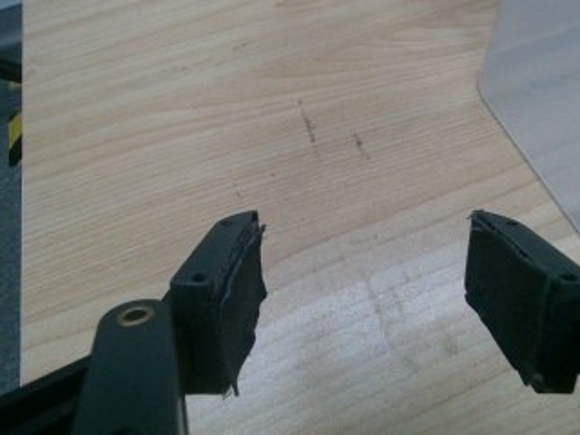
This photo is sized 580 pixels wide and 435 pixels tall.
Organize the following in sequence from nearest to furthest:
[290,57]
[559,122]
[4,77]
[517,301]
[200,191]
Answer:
1. [517,301]
2. [559,122]
3. [200,191]
4. [290,57]
5. [4,77]

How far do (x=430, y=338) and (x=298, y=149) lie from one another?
10.7 centimetres

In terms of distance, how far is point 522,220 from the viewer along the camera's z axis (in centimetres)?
16.2

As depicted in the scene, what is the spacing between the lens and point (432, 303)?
15.4 cm

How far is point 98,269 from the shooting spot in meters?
0.19

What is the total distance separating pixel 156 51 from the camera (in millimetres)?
245

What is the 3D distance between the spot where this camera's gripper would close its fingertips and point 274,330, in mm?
68

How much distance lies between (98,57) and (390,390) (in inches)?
9.81

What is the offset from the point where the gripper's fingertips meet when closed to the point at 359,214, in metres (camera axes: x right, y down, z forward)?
(0.012, -0.009, 0.064)

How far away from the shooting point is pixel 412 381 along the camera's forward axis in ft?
0.47

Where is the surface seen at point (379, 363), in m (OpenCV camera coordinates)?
(0.035, 0.056, 0.148)

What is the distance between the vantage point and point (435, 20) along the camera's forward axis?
22.1 cm

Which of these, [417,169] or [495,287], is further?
[417,169]

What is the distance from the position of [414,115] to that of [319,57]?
2.61 inches

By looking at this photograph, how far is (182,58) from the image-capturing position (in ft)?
0.79

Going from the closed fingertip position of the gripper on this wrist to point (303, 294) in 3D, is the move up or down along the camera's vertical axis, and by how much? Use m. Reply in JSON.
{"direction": "down", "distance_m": 0.025}

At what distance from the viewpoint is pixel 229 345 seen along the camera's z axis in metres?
0.08

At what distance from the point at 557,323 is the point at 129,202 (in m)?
0.19

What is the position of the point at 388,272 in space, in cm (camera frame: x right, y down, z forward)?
(4.2, 2.3, 16.3)

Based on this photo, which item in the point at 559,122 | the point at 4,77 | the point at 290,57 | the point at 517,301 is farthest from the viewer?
the point at 4,77

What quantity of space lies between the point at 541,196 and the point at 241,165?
5.52 inches

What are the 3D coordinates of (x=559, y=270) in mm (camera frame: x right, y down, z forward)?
(49, 10, 68)

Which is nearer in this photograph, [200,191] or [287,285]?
[287,285]

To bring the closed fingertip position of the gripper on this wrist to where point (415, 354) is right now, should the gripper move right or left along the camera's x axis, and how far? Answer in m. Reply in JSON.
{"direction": "right", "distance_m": 0.029}

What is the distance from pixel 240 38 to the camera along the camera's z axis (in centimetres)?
23.9

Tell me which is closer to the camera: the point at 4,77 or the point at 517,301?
the point at 517,301

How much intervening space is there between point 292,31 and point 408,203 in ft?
0.43
